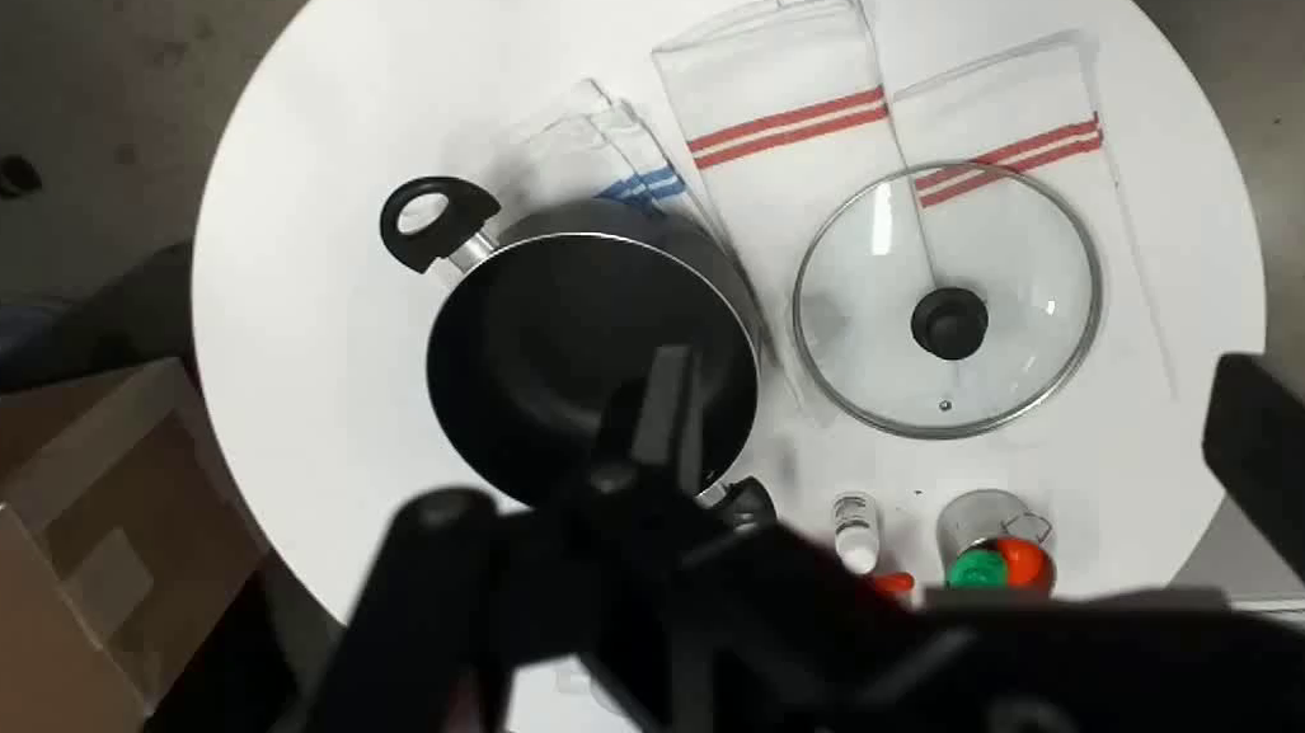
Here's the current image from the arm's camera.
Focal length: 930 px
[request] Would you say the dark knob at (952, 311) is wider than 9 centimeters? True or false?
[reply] False.
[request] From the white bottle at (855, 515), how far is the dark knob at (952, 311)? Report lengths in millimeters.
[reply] About 223 millimeters apart.
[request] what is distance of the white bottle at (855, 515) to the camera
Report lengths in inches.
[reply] It's 32.5 inches away.
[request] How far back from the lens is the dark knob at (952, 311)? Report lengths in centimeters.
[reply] Its depth is about 71.8 centimeters.
